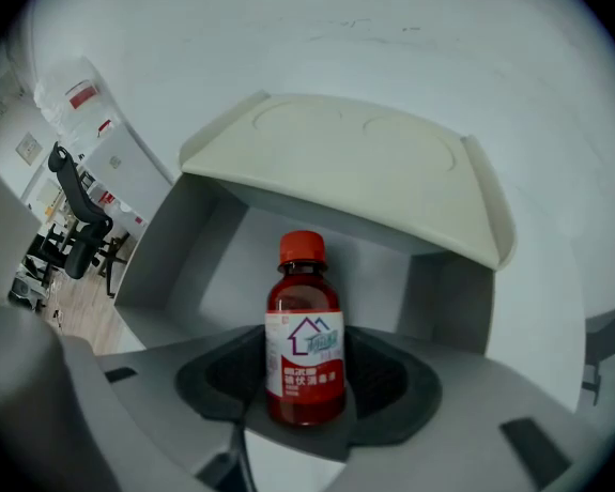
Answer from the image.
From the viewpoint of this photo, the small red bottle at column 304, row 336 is 0.071 meters away.
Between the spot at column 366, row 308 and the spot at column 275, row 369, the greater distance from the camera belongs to the spot at column 366, row 308.
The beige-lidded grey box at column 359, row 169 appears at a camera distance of 0.079 meters.
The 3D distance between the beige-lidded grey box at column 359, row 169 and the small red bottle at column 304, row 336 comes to 0.090 meters.
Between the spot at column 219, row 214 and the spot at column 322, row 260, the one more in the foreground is the spot at column 322, row 260.
